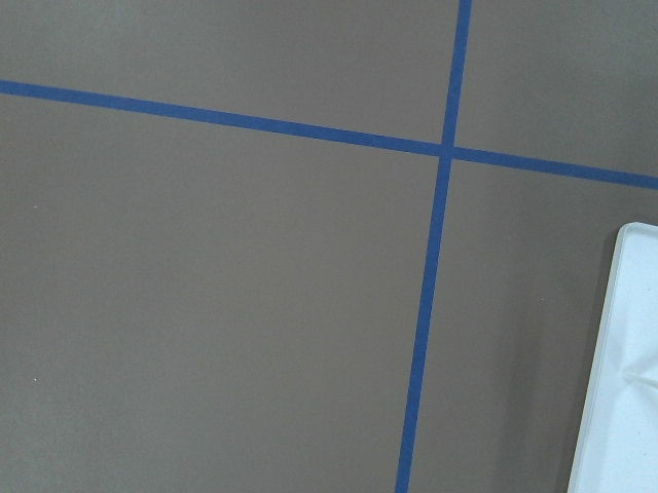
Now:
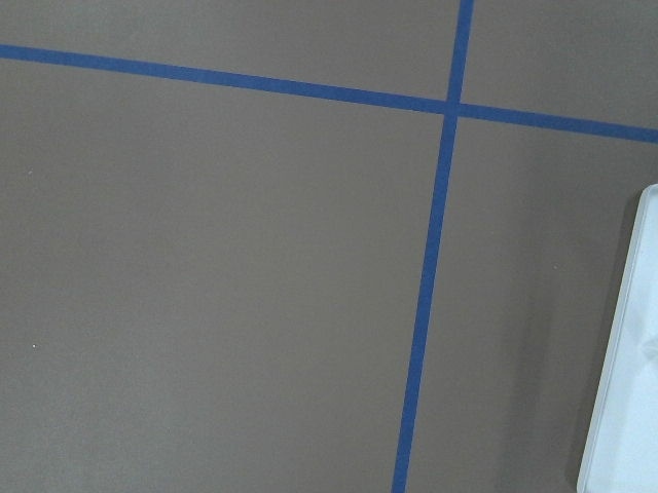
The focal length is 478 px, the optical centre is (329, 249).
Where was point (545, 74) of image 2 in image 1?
[531, 121]
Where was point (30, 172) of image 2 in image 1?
[35, 207]
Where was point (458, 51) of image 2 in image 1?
[451, 99]
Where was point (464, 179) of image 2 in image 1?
[458, 217]
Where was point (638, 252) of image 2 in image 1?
[617, 284]
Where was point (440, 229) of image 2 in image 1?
[437, 264]
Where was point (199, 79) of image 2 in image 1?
[207, 120]
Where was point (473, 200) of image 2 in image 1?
[467, 237]
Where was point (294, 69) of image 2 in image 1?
[299, 112]
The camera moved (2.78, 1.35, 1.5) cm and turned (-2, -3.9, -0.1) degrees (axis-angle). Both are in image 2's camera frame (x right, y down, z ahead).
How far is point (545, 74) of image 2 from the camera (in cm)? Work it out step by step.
Match in image 1: (531, 121)
Lens distortion: small
Without the rotation = (531, 121) rotated by (2, 3.9, 0.1) degrees = (573, 99)
Parallax in x = 573 - 545 = 28 px
Pixels from centre = 573 - 329 = 244 px
Depth = (focal length * move right - pixels from centre * move ahead) / parallax = (478 * 2.78 - 244 * 1.5) / 28 = (1328.84 - 366) / 28 = 962.84 / 28 = 34.4 cm
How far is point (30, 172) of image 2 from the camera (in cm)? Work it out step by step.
Match in image 1: (35, 207)
Lens distortion: small
Without the rotation = (35, 207) rotated by (2, 3.9, 0.1) degrees = (77, 192)
Parallax in x = 77 - 30 = 47 px
Pixels from centre = 77 - 329 = -252 px
Depth = (focal length * move right - pixels from centre * move ahead) / parallax = (478 * 2.78 - (-252) * 1.5) / 47 = (1328.84 - (-378)) / 47 = 1706.84 / 47 = 36.3 cm
